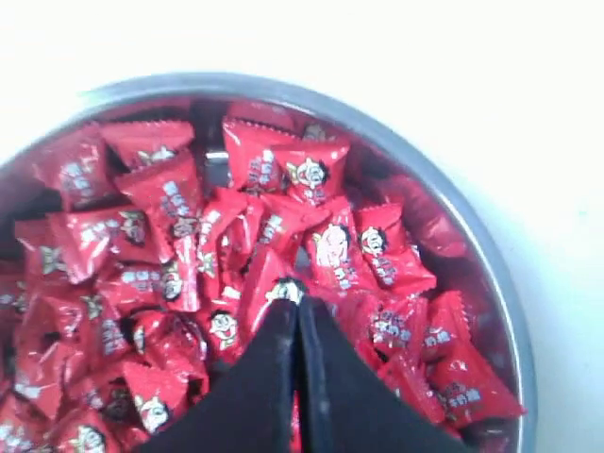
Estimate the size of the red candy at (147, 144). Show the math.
True size ≈ 2.6 cm
Edges: (111, 146), (188, 143)
Apparent size = √((188 − 111)² + (146 − 143)²) = 77 px
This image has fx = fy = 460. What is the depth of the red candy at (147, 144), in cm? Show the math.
Depth = focal length × true size ÷ apparent size = 460 × 2.6 ÷ 77 = 15.5 cm
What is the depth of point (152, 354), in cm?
17.2
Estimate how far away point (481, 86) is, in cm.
20.8
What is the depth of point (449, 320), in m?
0.18
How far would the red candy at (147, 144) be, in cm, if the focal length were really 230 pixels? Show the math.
Depth = focal length × true size ÷ apparent size = 230 × 2.6 ÷ 77 = 7.8 cm
